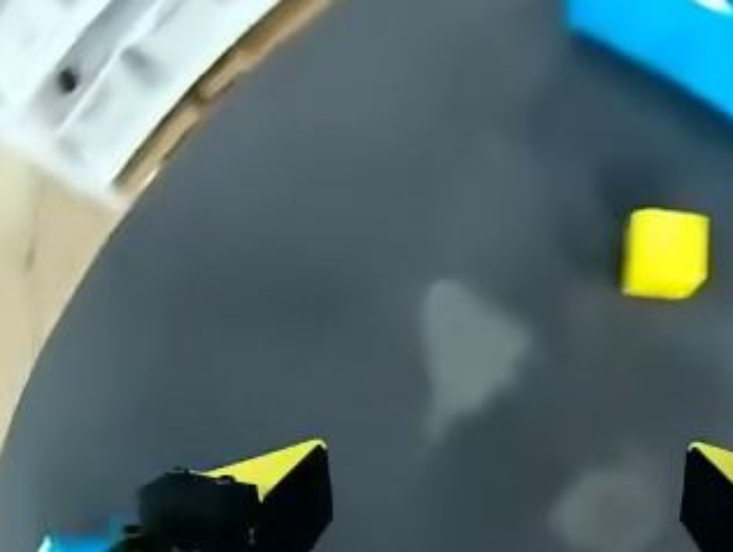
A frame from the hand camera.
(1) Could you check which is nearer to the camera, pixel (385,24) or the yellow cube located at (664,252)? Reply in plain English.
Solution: In the depth comparison of pixel (385,24) and the yellow cube located at (664,252), the closer one is the yellow cube located at (664,252).
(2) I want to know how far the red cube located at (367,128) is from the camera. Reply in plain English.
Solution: I can't spot any red cube.
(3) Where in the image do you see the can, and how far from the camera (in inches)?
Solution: I'd need a view that shows the can, and this one doesn't.
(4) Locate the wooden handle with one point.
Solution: I can't tell, because I don't see any wooden handle.
